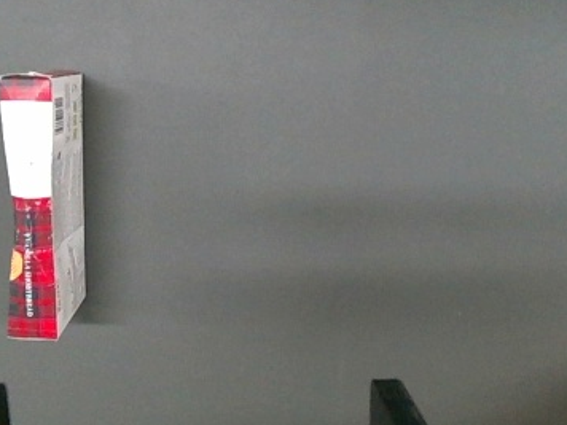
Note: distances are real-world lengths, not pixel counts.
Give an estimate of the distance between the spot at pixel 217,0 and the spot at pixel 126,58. ~9.1 cm
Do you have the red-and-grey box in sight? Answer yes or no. yes
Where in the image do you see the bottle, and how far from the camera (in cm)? I can't find the bottle in this picture.
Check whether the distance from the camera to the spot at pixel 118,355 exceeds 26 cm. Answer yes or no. yes
